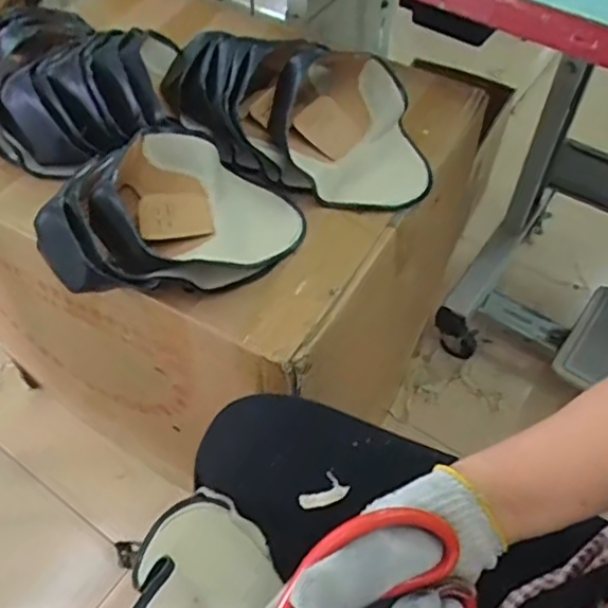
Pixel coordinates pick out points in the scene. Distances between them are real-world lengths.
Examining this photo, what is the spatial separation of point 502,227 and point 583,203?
17.5cm

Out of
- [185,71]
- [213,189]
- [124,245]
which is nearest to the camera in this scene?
[124,245]

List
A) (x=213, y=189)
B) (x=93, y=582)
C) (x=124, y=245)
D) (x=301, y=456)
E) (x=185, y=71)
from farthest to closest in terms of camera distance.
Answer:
(x=93, y=582)
(x=185, y=71)
(x=213, y=189)
(x=124, y=245)
(x=301, y=456)

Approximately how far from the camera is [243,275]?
0.63 m

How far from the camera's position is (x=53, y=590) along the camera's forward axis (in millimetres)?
1057

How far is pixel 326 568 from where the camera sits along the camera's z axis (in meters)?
0.32

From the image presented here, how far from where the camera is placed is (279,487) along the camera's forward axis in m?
0.47

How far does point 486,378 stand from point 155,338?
2.687 ft

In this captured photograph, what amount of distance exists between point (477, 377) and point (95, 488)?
0.77m

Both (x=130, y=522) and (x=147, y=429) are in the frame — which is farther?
(x=130, y=522)

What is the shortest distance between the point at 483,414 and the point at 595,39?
2.469ft

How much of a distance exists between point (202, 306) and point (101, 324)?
0.580 ft

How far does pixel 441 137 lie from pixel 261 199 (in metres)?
0.30

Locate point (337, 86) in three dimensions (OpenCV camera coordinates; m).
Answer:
(0.039, -0.256, 0.744)

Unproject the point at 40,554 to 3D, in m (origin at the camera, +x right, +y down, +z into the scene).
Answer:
(-0.452, 0.430, 1.086)

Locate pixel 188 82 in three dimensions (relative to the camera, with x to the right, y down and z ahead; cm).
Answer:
(-13.6, -26.0, 74.2)

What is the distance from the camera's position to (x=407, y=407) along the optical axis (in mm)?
1248

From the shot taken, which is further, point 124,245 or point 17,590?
point 17,590

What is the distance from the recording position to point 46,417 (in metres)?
1.21

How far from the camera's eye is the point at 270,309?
0.62 metres

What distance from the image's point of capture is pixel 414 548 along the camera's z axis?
342 millimetres

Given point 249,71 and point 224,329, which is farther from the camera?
point 249,71

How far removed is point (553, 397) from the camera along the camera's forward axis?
4.150 feet
